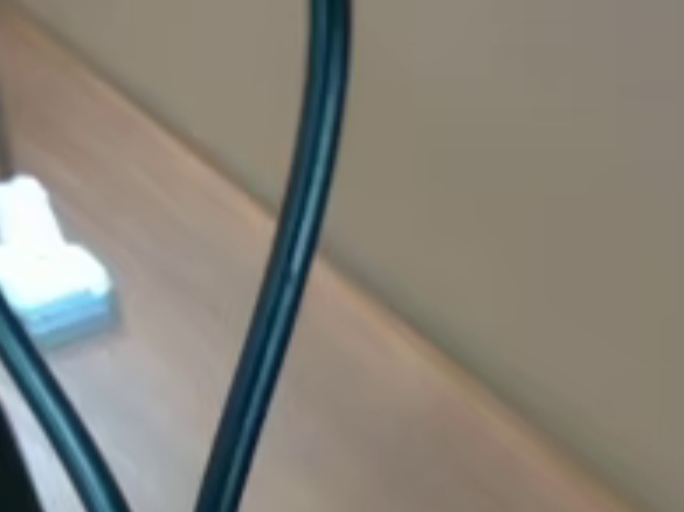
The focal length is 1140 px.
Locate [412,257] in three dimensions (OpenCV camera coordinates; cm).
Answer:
(4.3, 0.3, 77.0)

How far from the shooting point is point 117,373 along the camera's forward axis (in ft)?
2.358

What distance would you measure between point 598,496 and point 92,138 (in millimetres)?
456

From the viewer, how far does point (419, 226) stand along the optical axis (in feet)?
2.471

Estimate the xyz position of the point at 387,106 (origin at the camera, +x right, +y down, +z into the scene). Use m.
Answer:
(0.025, -0.090, 0.729)

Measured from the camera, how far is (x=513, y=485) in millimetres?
705

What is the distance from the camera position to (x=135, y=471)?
0.667m

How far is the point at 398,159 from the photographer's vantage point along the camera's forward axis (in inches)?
29.14

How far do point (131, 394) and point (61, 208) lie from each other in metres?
0.181

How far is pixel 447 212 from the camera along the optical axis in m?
0.729

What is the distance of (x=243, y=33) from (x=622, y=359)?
333mm

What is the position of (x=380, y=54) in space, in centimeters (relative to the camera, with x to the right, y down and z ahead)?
(2.0, -12.0, 71.6)

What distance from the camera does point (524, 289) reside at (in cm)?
70.9

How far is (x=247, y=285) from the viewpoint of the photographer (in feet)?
2.602

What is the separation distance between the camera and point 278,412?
71.7cm
